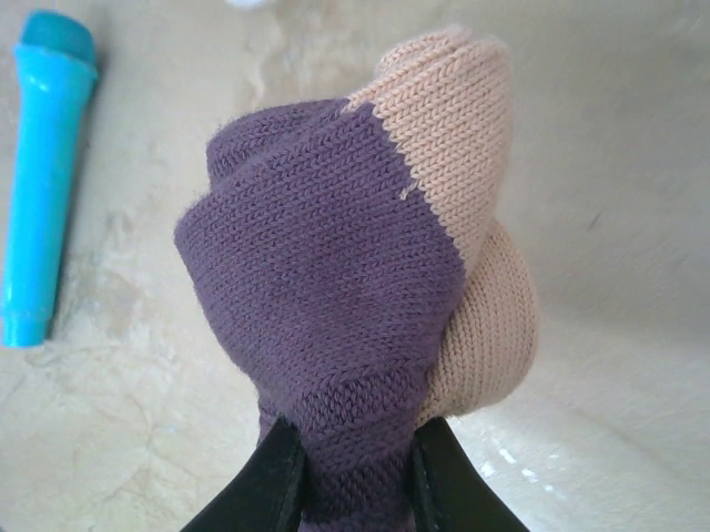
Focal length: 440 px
[request] From the camera, how far is the point at [313, 472]? In cm, please. Reply in plain English.
[reply] Looks like 6.9 cm.
[request] How much distance separates the camera from the point at [577, 423]? In cm, please. Reply in plain English.
[reply] The depth is 16.4 cm.
[request] So how far away from us is the point at [495, 329] in this picture? In cm, please. Reply in plain English.
[reply] It's about 8.2 cm away.
